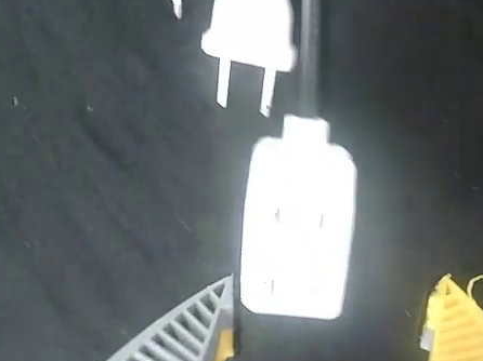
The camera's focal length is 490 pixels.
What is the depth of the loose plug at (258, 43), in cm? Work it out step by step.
Physical size ≈ 2.3 cm
Endpoints: (201, 43), (291, 43)
Apparent size = 291 - 201 = 90 px
Distance = focal length * physical size / apparent size = 490 * 2.3 / 90 = 12.5 cm
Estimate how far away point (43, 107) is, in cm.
14.6
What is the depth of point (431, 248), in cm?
15.4
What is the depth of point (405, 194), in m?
0.149
